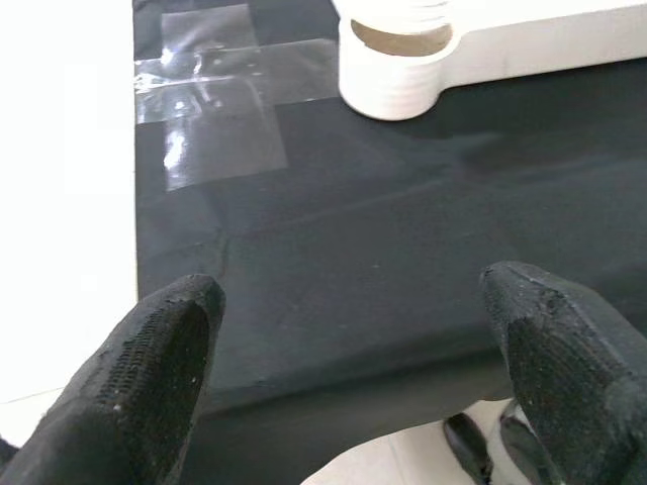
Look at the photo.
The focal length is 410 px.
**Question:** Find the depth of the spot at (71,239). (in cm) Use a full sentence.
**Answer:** Measured from the camera, the spot at (71,239) is 16.1 cm away.

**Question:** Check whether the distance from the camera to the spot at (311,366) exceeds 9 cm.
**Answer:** Yes

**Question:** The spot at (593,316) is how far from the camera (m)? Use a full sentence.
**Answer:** Relative to the camera, the spot at (593,316) sits at a depth of 0.067 m.

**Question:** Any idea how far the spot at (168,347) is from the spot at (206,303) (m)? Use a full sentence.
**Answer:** The spot at (168,347) and the spot at (206,303) sit about 0.017 m from each other.

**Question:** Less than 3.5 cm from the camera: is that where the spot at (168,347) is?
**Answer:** No

